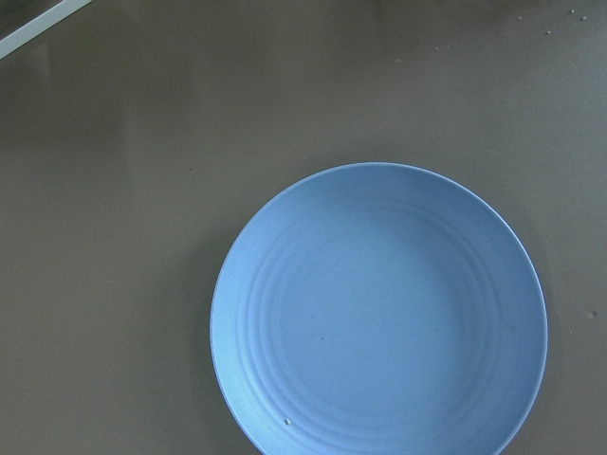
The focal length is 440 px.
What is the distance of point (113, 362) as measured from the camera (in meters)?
0.33

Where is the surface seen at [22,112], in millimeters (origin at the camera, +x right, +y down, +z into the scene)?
(-224, -94, 349)

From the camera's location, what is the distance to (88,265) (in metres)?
0.34

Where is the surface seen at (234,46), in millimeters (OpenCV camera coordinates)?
(-54, -144, 347)

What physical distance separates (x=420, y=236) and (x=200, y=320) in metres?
0.17

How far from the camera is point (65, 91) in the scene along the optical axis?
0.35 m

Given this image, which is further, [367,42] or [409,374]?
[367,42]

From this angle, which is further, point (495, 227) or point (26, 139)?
point (26, 139)

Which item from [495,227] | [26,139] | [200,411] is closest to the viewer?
[495,227]

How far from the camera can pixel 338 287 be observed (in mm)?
325

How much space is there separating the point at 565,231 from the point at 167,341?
308mm

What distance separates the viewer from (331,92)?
13.44 inches

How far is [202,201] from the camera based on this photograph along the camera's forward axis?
338 millimetres

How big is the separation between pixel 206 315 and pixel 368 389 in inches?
5.14

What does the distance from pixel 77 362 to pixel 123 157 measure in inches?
6.25

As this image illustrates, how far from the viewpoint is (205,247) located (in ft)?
1.10

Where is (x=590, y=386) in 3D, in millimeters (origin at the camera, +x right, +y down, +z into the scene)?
(207, 113, 318)

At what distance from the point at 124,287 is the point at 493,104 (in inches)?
12.32

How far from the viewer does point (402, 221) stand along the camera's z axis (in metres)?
0.32

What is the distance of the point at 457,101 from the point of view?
13.28 inches

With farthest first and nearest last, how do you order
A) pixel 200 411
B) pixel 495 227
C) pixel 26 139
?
pixel 26 139 > pixel 200 411 > pixel 495 227

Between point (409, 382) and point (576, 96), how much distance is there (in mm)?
249
